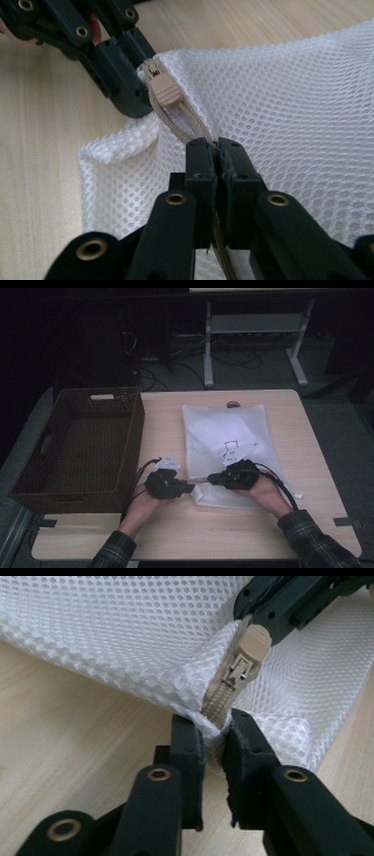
- Which of the two, the point at (242, 719) or the point at (180, 617), is further from the camera?
- The point at (180, 617).
- How distant is the point at (180, 617) from the point at (242, 719) in cm?
- 9.4 cm.
- Distance of the point at (279, 792) from the lens in cm?
- 6.2 cm.
- What's the distance from my viewpoint to the point at (324, 795) in cm?
- 6.1 cm.
- I'd like the distance from the camera to the point at (323, 725). [cm]
- 13.7 cm.
- please estimate depth for the point at (253, 617)
[cm]
- 11.5 cm.
- How far into the scene is the point at (346, 753), counting from the camera in cm?
- 16.0 cm.
